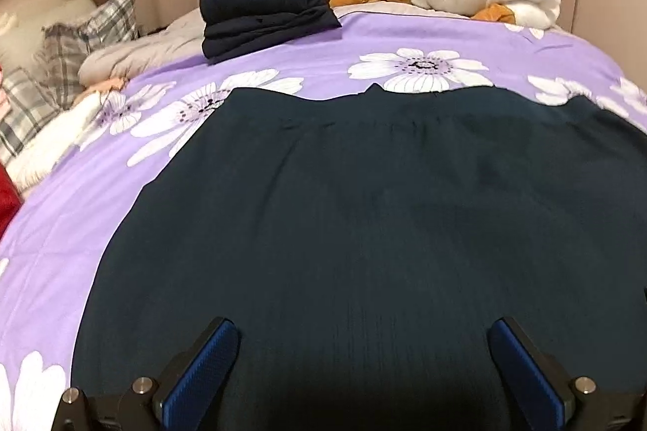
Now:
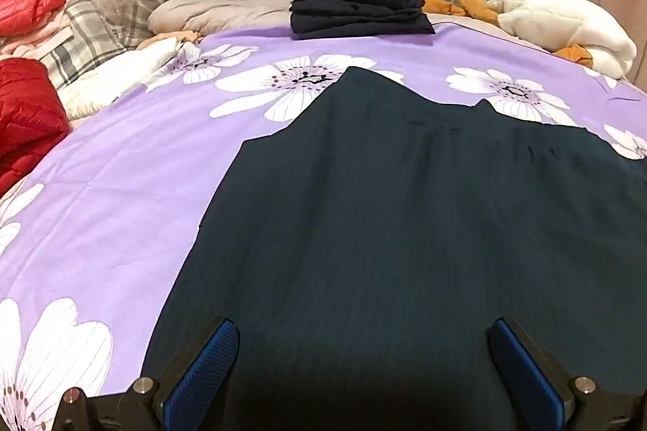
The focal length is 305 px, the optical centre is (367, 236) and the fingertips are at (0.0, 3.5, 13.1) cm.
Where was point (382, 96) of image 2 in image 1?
[254, 112]
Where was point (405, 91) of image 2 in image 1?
[284, 98]
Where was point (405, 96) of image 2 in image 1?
[283, 103]
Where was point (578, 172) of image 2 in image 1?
[470, 133]
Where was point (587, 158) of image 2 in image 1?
[478, 117]
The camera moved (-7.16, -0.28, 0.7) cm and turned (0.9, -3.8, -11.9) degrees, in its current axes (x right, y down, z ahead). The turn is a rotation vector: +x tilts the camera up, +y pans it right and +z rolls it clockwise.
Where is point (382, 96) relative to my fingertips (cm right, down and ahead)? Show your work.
Match in image 1: (254, 112)
Lens distortion: too large to triangulate
Depth ≈ 24.2 cm
Right of the camera ≈ 1.2 cm
Down from the camera ≈ -12.0 cm
Offset = (right, down, depth) − fingertips = (1.2, -12.0, 24.2) − (0.0, 3.5, 13.1) = (1.2, -15.5, 11.1) cm
If I closed now, would that point be between the fingertips? no
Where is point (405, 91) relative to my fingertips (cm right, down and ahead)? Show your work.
Match in image 1: (284, 98)
Lens distortion: too large to triangulate
Depth ≈ 26.0 cm
Right of the camera ≈ 3.6 cm
Down from the camera ≈ -13.5 cm
Offset = (right, down, depth) − fingertips = (3.6, -13.5, 26.0) − (0.0, 3.5, 13.1) = (3.6, -17.0, 12.9) cm
If I closed now, would that point be between the fingertips? no
